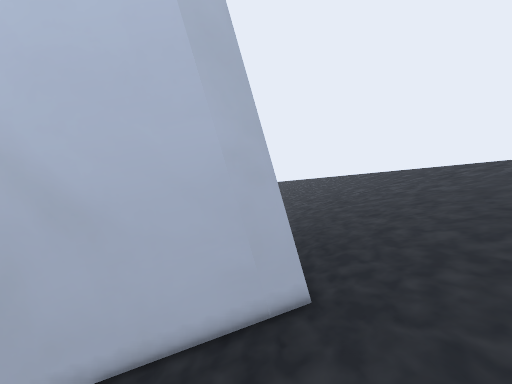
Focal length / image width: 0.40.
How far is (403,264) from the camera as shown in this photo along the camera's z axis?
1.461 ft

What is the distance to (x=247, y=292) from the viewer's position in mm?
393

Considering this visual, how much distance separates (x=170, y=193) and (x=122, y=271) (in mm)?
151

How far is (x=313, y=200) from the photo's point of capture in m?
1.476

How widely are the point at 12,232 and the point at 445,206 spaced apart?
1.037 meters

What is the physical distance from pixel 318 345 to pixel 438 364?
0.135 m

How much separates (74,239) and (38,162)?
0.435 ft

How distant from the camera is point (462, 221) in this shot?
557 mm

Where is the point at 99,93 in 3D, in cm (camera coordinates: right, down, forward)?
(-25.2, -15.9, 35.4)

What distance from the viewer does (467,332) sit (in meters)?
0.267

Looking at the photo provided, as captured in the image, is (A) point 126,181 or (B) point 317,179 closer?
(A) point 126,181

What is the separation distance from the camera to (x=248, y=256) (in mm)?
392

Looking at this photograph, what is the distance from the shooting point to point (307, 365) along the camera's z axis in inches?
11.20

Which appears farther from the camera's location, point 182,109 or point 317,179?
point 317,179

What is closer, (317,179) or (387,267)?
(387,267)

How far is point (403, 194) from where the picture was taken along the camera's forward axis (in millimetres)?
973

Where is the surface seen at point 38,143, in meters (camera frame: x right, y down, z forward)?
(-0.341, -0.076, 0.344)

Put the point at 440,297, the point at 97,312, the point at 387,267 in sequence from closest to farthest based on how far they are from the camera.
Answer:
the point at 440,297 < the point at 97,312 < the point at 387,267

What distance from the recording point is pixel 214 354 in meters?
0.350

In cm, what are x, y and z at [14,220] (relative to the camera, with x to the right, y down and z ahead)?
(-37.7, 4.4, 34.2)

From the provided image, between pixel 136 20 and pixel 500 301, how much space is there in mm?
680

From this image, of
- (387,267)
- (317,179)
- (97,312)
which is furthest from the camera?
(317,179)

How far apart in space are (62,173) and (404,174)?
1.709 meters
